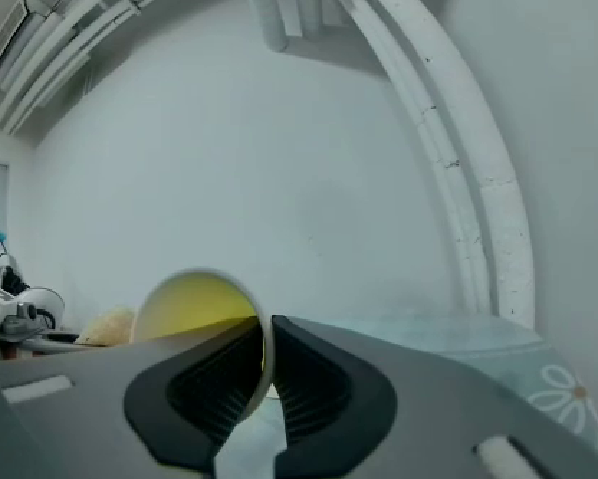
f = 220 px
Ranking pixel (137, 251) and the cup at pixel (190, 312) by depth, the farther comes out as pixel (137, 251).
The depth of pixel (107, 233) is 104.7 centimeters.
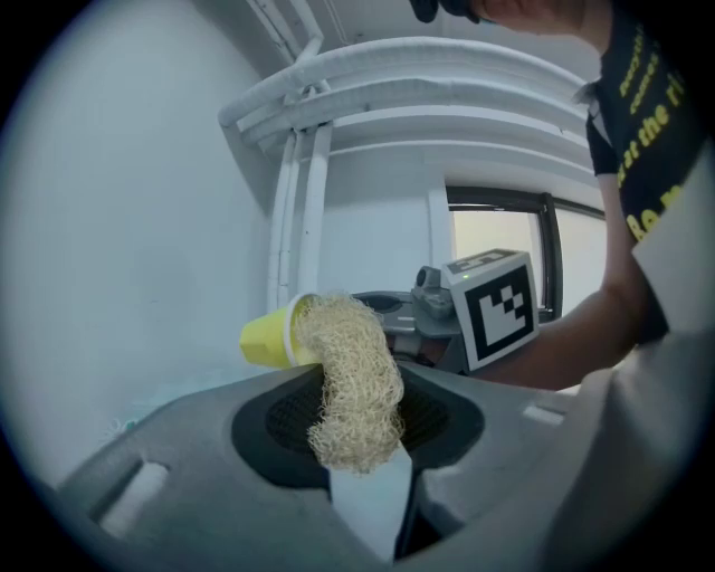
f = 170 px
Ranking pixel (283, 291) and the tan loofah scrubber at pixel (355, 380) by depth, the farther comes out as pixel (283, 291).
The depth of pixel (437, 179) is 81.3 centimeters.
